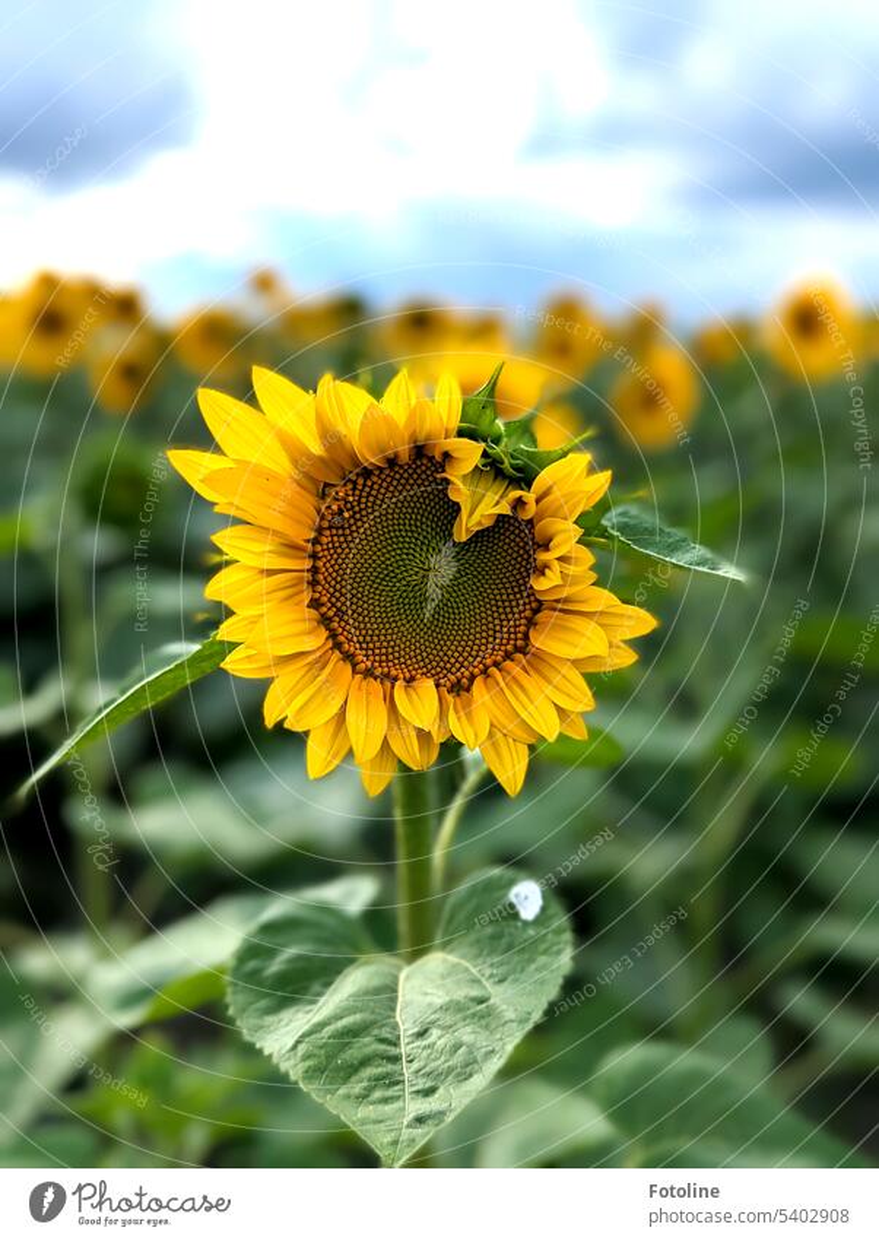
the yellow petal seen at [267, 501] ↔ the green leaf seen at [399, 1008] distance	21.7 cm
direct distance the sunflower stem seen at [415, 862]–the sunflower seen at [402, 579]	12.6 cm
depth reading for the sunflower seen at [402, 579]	88.8 cm
